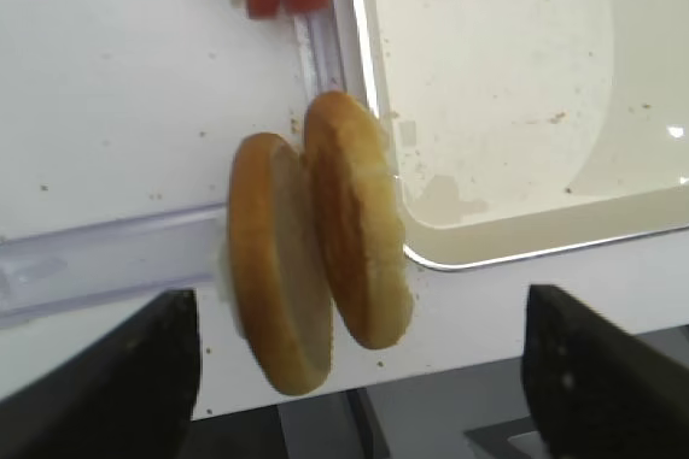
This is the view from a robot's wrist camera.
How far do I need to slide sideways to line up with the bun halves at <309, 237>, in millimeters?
17mm left
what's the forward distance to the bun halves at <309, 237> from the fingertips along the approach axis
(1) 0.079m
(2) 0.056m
1
